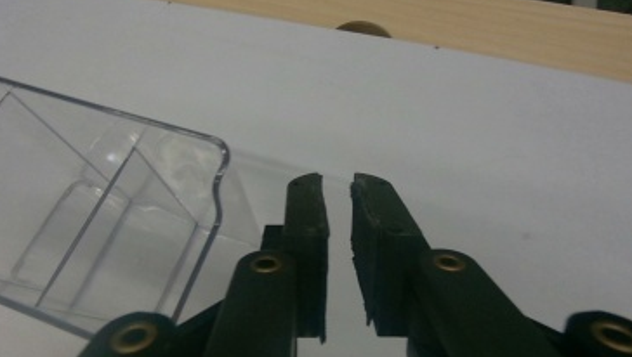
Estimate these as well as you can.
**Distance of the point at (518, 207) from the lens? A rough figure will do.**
About 0.21 m

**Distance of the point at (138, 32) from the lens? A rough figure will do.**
About 0.27 m

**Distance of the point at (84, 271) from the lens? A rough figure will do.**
About 0.19 m

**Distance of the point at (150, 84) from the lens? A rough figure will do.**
About 0.25 m

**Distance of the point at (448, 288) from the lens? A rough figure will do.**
About 0.06 m

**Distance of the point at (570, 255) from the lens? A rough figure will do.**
About 0.19 m

